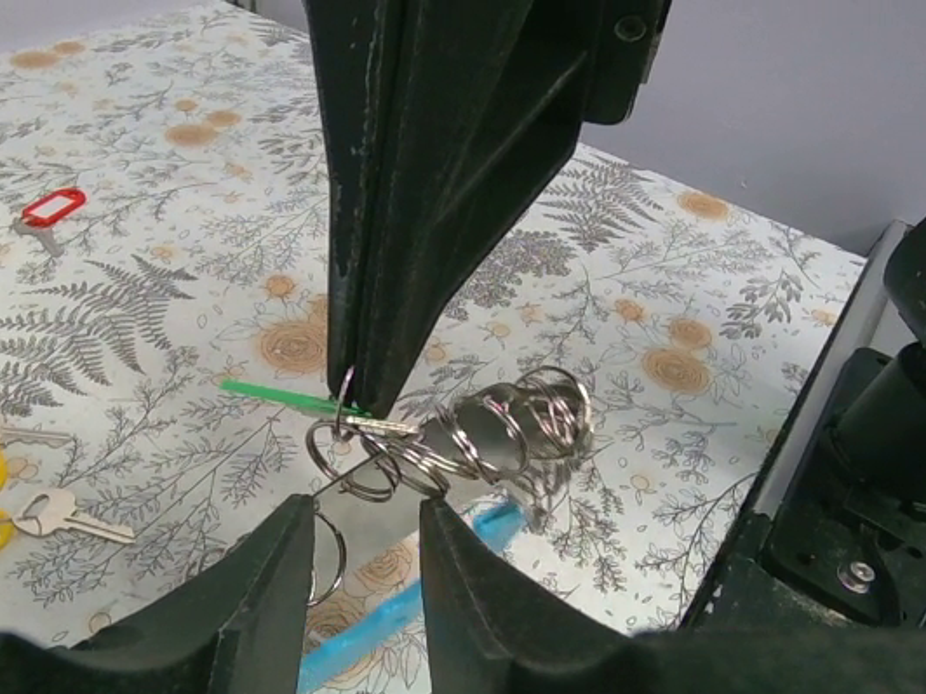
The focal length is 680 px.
Prompt: Moving 3 centimeters along the pointing direction, do the gripper's fingertips undershoot the silver key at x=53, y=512?
Response: yes

Prompt: Is the straight-line distance from the robot's fingertips to the red tag more than 80 centimeters?
Response: no

Prompt: Is the tool center point of the end effector to the right of the silver key?
Response: yes

Prompt: Up or down in the image: which way must the red tag move to reach the silver key?
Response: down

